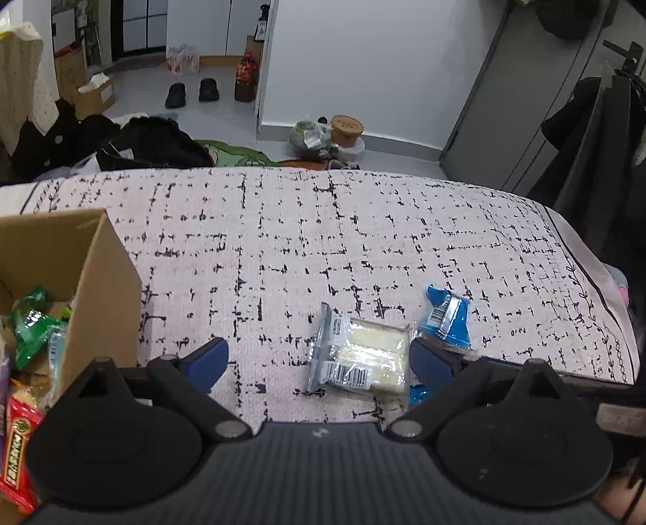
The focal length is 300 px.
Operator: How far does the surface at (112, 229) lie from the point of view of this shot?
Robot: 6 inches
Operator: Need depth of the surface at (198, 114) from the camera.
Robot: 51 inches
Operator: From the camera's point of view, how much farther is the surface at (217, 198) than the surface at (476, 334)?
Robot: 2 inches
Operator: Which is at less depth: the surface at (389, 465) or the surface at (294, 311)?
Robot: the surface at (389, 465)
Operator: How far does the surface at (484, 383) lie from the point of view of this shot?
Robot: 3 inches
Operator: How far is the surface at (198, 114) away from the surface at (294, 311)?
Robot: 58 inches
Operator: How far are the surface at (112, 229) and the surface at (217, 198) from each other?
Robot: 6 inches
